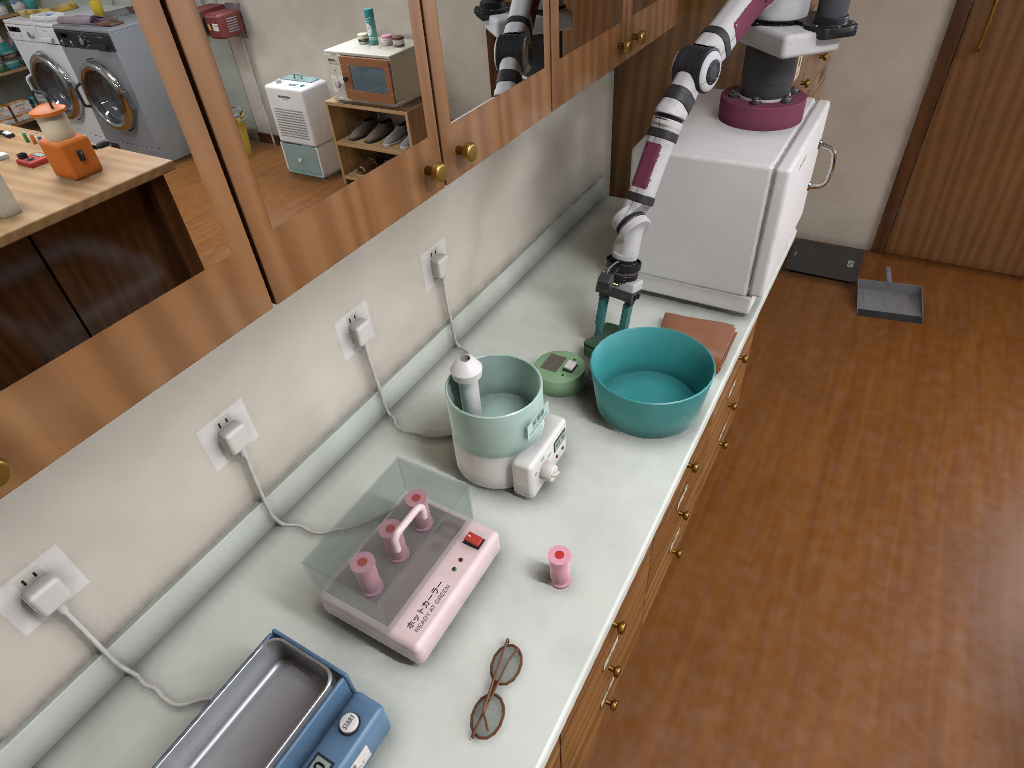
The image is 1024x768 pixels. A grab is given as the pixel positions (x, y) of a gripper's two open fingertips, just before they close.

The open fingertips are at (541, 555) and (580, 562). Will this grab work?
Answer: Yes

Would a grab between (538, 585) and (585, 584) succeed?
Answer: No

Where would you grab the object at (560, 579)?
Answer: [[542, 567], [577, 567]]

